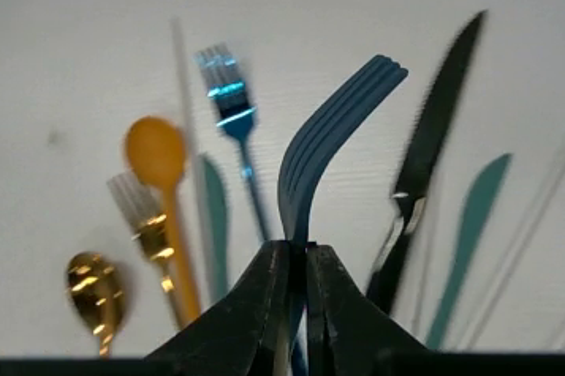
Toward which side of the frame must the gold spoon at (97, 294) be moved to get to the slim teal utensil at (483, 191)? Say left or right.
Answer:
right
Toward the slim teal utensil at (483, 191): must the gold fork at (138, 207) shift left or right in the frame?
Answer:
right
From the slim teal utensil at (483, 191), is the gold spoon at (97, 294) down or up in the frame?
Answer:
down
Hey, quick question: would the gold spoon at (97, 294) be narrow enough for the gripper if the fingers open to 0.068 metres?
Answer:
yep
